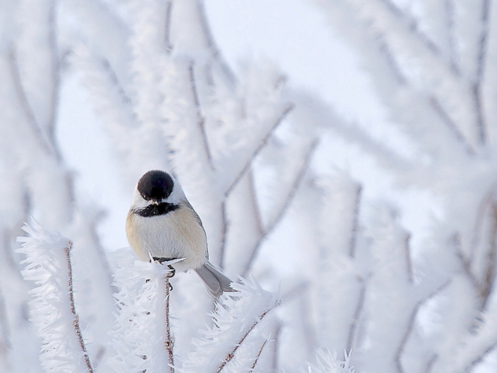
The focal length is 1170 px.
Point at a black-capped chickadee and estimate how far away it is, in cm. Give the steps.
Position in the image: (170, 230)
Edges: (137, 182), (218, 295)
Apparent size = √((218 - 137)² + (295 - 182)²) = 139 px
Actual size ≈ 12.3 cm
Distance from the camera = focal length · actual size / apparent size = 1170 · 12.3 / 139 = 103.5 cm
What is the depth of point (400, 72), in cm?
126.5
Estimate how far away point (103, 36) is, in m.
1.326
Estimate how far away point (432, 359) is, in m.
1.097
